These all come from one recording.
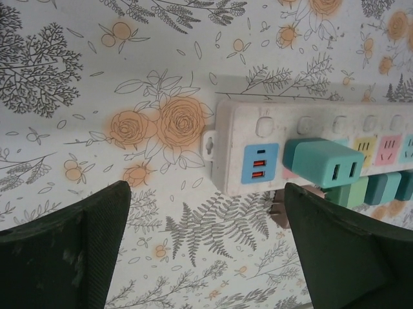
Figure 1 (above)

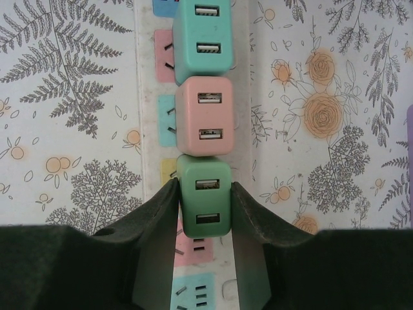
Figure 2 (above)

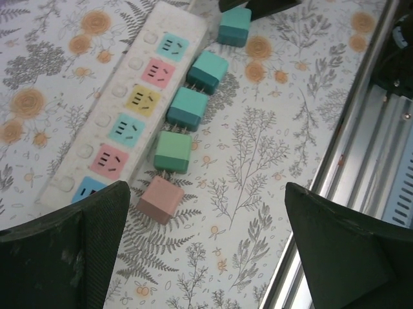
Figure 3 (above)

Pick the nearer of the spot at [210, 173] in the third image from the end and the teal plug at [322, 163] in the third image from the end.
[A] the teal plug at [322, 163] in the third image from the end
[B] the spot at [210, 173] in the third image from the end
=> A
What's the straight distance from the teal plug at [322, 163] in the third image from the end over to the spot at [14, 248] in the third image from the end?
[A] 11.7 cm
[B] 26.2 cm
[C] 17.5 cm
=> C
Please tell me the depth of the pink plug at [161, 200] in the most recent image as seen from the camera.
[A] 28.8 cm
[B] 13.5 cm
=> A
